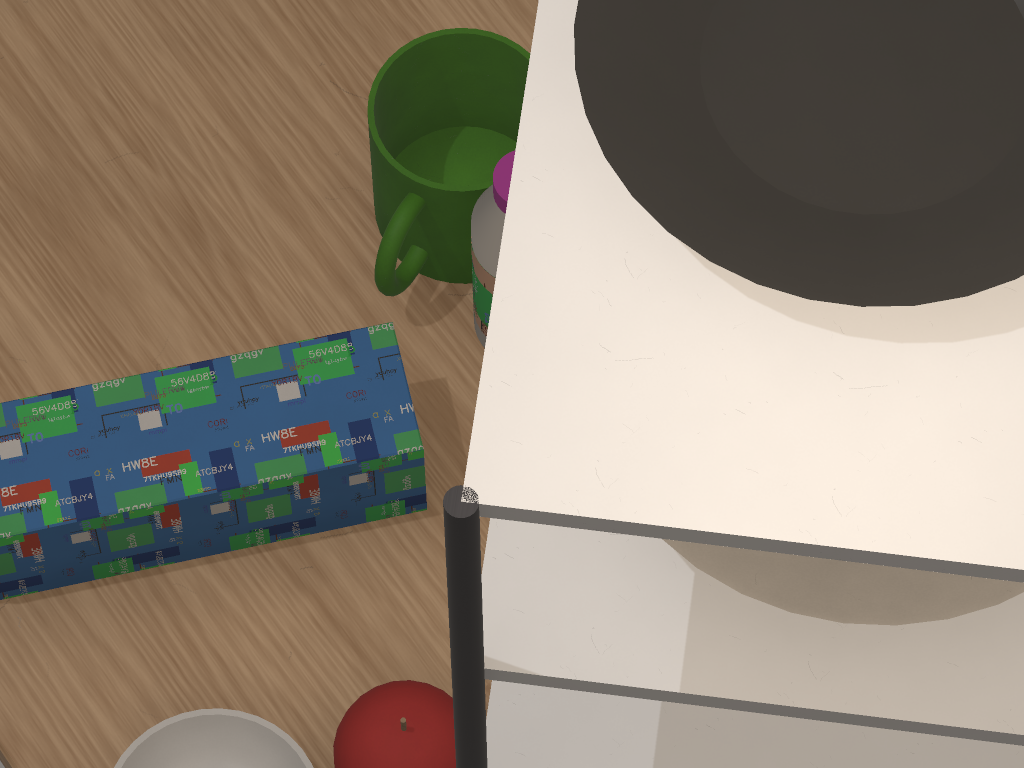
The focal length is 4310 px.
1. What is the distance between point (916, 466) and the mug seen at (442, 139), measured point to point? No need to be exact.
~0.7m
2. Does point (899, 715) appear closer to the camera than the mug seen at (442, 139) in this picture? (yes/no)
yes
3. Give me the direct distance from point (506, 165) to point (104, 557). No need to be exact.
~0.3m
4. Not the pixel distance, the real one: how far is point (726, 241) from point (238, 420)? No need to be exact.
~0.6m
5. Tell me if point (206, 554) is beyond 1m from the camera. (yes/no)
yes
